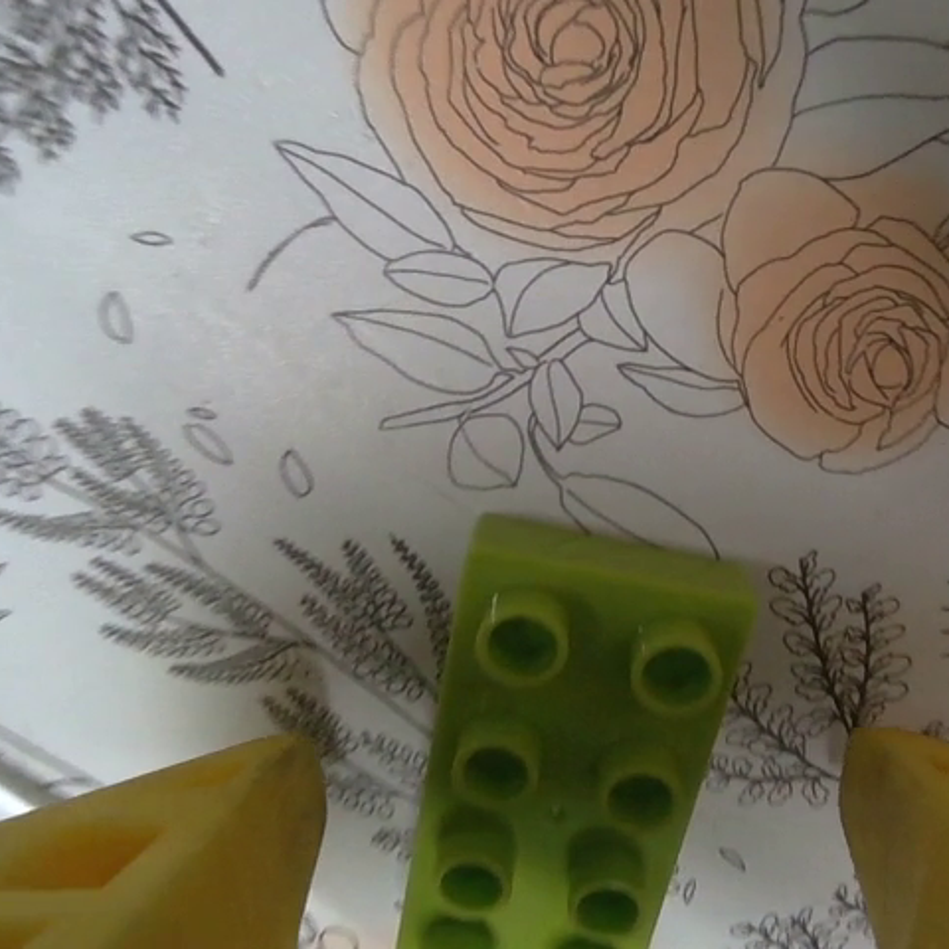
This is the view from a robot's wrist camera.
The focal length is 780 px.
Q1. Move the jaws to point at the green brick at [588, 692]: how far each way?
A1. Right 0.0 inches, then up 0.6 inches.

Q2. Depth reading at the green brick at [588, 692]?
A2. Approximately 3.3 inches.

